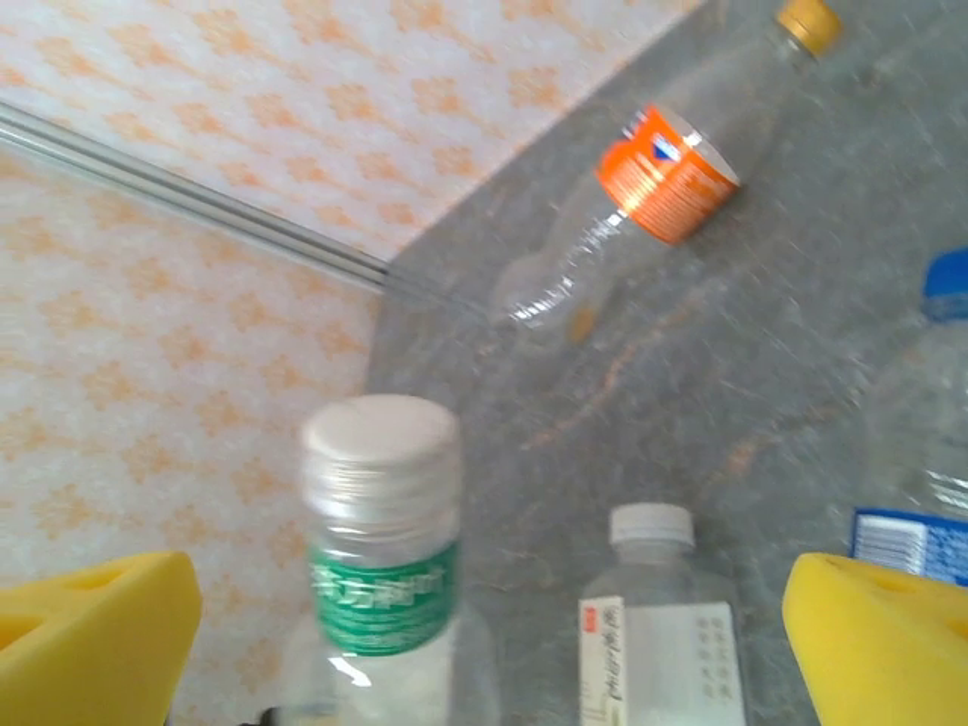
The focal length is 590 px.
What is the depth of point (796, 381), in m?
0.284
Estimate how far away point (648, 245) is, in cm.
35.5
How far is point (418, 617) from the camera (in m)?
0.153
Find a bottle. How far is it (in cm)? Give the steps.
Position in the image: (657, 619)
Edge pixels: (580, 614), (734, 614)
Size in the image = 734 − 580 = 154 px
True size ≈ 7.2 cm
Distance = focal length × true size / size in the image = 590 × 7.2 / 154 = 27.6 cm
